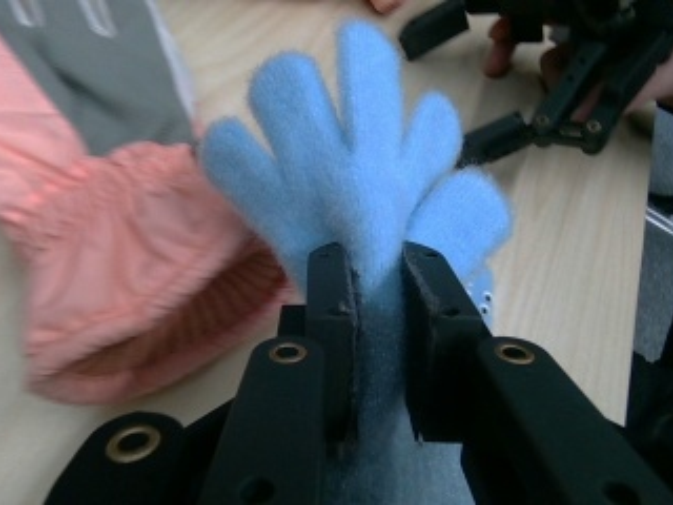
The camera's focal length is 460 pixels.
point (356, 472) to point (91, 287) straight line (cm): 9
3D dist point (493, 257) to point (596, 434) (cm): 18
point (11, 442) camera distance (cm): 15
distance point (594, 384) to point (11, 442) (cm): 24
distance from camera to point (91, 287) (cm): 13
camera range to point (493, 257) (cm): 23
